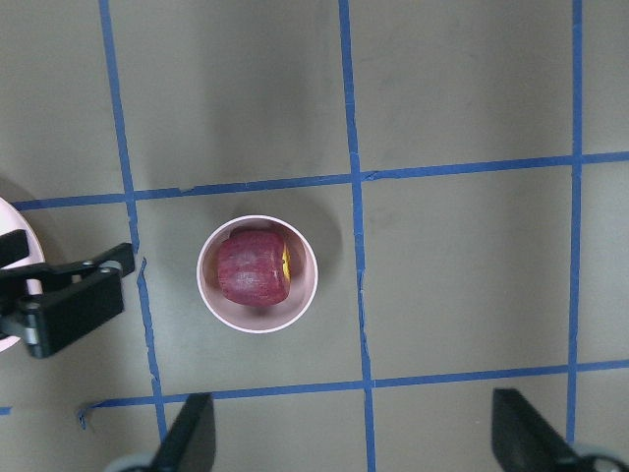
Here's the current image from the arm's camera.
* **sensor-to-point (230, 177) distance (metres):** 0.486
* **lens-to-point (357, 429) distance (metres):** 0.534
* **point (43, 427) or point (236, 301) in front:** point (236, 301)
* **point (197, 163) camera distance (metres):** 0.483
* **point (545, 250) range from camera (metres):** 0.497
